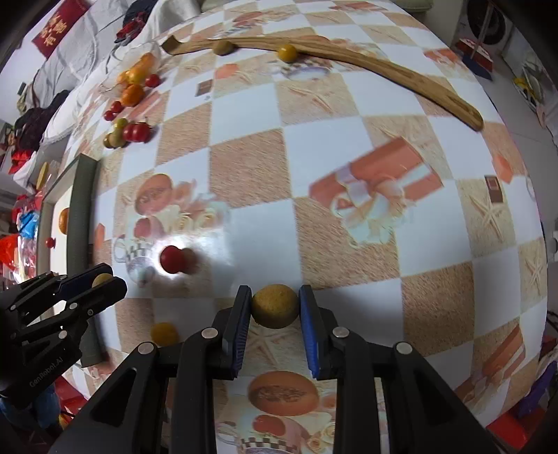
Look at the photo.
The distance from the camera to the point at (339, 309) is 5.1 inches.
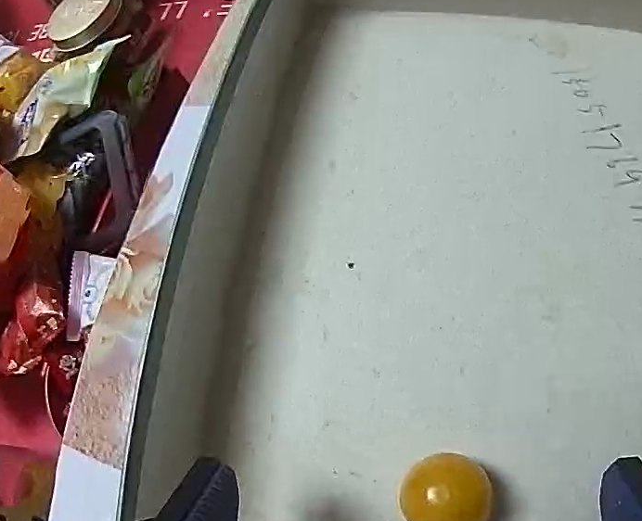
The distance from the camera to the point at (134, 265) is 7.4 inches.
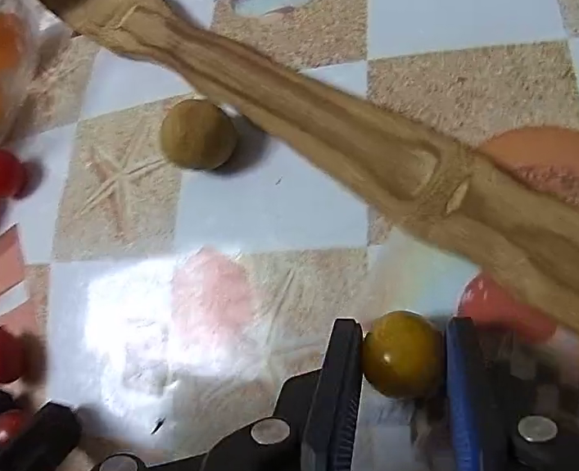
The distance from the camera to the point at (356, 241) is 5.7 inches.
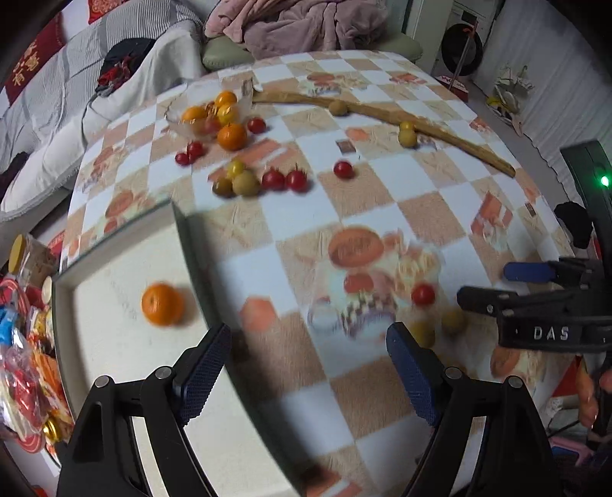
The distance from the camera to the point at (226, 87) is 10.8 inches.
